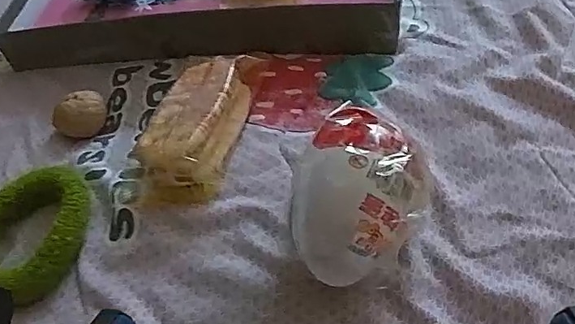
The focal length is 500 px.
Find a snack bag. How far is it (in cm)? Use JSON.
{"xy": [362, 185], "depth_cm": 17.2}
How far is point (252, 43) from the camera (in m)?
0.293
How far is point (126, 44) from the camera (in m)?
0.298
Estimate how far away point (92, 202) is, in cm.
23.0
